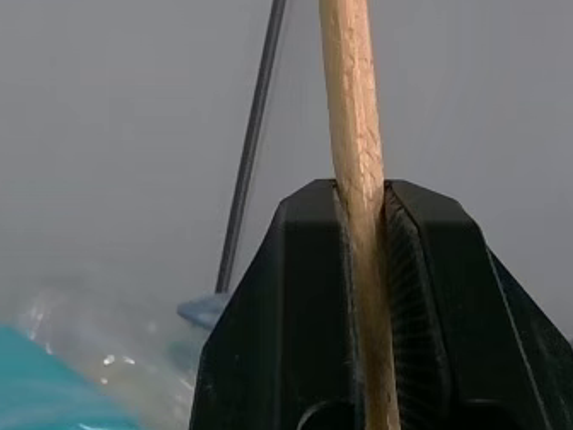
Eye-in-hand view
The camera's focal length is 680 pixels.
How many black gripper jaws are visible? Two
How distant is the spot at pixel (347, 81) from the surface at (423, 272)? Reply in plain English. It's about 3.4 centimeters.
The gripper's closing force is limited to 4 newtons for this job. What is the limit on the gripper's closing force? The closing force is limited to 4 newtons.
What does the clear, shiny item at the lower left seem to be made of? Clear plastic
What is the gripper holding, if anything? A light wooden stick
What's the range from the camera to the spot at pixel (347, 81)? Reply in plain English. The camera is 9.4 centimeters from the spot at pixel (347, 81).
